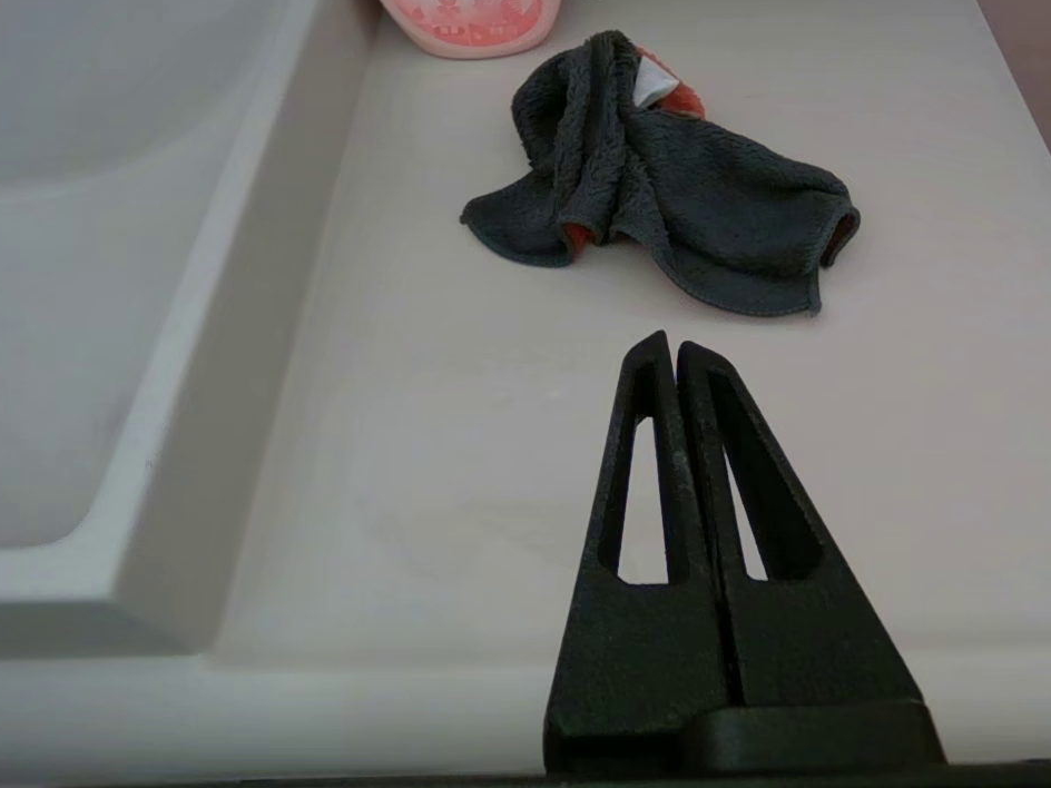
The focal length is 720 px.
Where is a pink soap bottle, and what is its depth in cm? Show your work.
Position in the image: (464, 21)
Edges: (396, 22), (553, 22)
Apparent size = 553 − 396 = 157 px
Physical size ≈ 8.4 cm
Distance from the camera = focal length × physical size ÷ apparent size = 720 × 8.4 ÷ 157 = 38.5 cm
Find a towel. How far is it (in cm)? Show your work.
Position in the image: (742, 216)
Edges: (514, 122), (824, 266)
Apparent size = √((824 − 514)² + (266 − 122)²) = 342 px
Physical size ≈ 16.4 cm
Distance from the camera = focal length × physical size ÷ apparent size = 720 × 16.4 ÷ 342 = 34.5 cm
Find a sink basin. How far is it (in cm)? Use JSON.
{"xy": [133, 110], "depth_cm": 40.1}
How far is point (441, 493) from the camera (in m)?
0.282
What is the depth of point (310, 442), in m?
0.294
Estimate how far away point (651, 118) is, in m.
0.322
